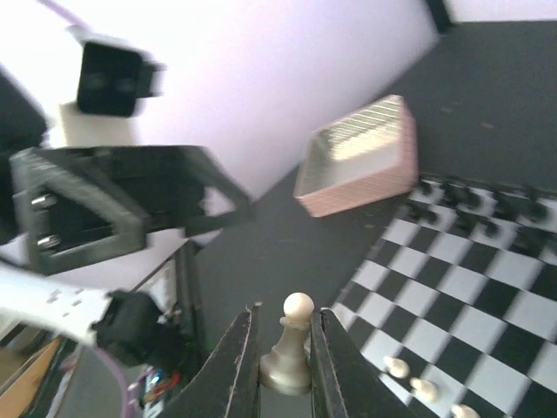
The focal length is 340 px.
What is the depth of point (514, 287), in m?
0.29
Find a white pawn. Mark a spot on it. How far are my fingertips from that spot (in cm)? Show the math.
Where the fingertips would meet: at (284, 328), depth ≈ 9.6 cm
White pawn: at (397, 367), depth ≈ 30.8 cm
Ahead = object depth - fingertip depth = 30.8 - 9.6 = 21.2 cm
Right of the fingertips ≈ 10.9 cm
Down from the fingertips ≈ 11.0 cm
Total distance = sqrt(ahead^2 + right^2 + down^2) = sqrt(21.2^2 + 10.9^2 + 11.0^2) = 26.3 cm
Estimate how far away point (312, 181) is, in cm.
58.5
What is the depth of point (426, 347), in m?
0.31
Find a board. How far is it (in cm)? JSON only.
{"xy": [444, 298], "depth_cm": 32.5}
